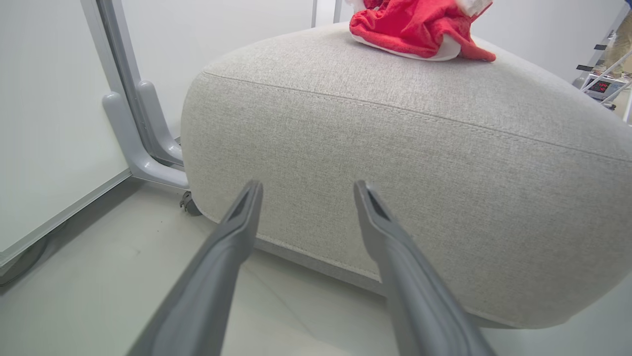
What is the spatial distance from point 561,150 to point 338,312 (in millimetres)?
367

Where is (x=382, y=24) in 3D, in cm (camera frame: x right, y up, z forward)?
(8.2, 17.8, 29.2)

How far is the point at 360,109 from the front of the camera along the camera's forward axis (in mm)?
236

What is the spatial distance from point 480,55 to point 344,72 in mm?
170

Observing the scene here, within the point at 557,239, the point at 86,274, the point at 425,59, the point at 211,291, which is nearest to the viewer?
the point at 211,291

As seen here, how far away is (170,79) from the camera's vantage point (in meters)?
0.572

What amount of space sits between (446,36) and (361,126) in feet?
0.462

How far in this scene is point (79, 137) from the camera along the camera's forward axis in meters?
0.413

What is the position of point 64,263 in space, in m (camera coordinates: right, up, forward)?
(-0.458, -0.170, 0.411)

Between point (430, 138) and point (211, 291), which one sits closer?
point (211, 291)

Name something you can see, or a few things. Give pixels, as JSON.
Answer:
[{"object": "small red-digit display", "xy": [601, 87]}]

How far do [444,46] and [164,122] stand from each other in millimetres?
595

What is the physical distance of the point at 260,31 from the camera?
881 mm

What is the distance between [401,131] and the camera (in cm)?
22.6

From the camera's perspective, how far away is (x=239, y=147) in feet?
0.926

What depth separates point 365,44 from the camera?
12.68 inches

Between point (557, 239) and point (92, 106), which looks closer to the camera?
point (557, 239)

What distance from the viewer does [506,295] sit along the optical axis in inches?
9.94
